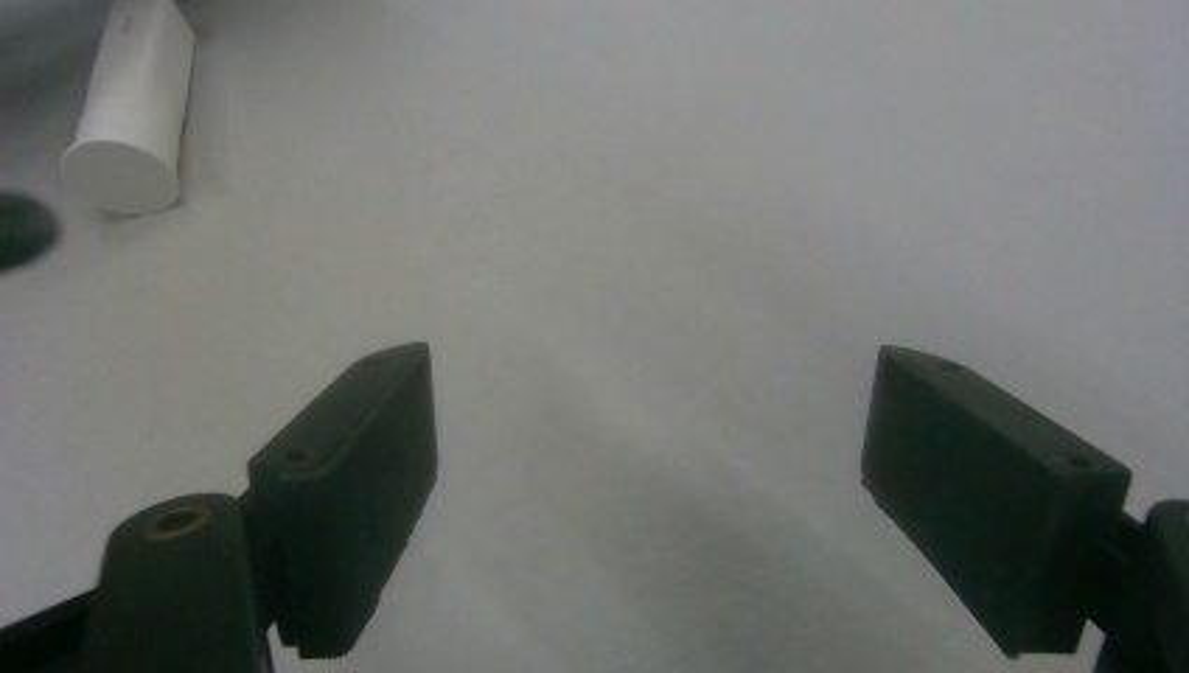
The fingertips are 3.8 cm off the table.
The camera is 13.9 cm above the table.
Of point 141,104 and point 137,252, point 137,252 is lower.
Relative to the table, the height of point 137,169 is 1.6 cm.
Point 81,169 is 2.0 cm above the table.
